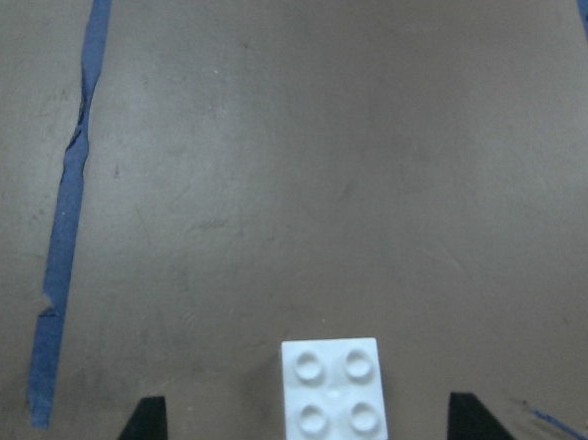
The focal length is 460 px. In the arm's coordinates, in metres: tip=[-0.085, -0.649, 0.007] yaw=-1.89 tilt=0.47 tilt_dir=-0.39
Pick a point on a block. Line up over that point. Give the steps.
Block: at (333, 398)
Spot straight below the gripper: (305, 409)
Offset right in the image ≈ 0.007 m
Offset up in the image ≈ 0.003 m
Image right, in the arm's axes = (cos(yaw), sin(yaw)) = (cos(-1.89), sin(-1.89)) = (-0.314, -0.949)
Image up, in the arm's axes = (-sin(yaw), cos(yaw)) = (0.949, -0.314)
Move = offset right * image right + offset up * image up = 0.007 * (-0.314, -0.949) + 0.003 * (0.949, -0.314) = (0.001, -0.008) m
New position = tip + move = (-0.085, -0.649) + (0.001, -0.008) = (-0.084, -0.657) m
Length of the move = sqrt(0.001^2 + (-0.008)^2) = 0.008 m
Lined up to begin with (within 0.02 m)? 0.008 < 0.02, so yes
